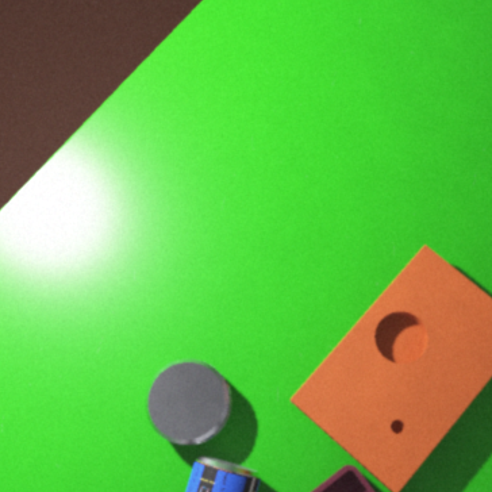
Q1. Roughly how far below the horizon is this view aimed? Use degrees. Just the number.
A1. 73

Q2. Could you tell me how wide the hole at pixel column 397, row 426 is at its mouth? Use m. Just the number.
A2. 0.014

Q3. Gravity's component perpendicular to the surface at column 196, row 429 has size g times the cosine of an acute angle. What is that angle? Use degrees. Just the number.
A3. 1

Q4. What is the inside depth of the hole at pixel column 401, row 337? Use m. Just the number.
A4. 0.018

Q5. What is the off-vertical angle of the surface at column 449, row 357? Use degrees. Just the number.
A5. 90

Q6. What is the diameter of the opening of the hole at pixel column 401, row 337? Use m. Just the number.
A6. 0.054

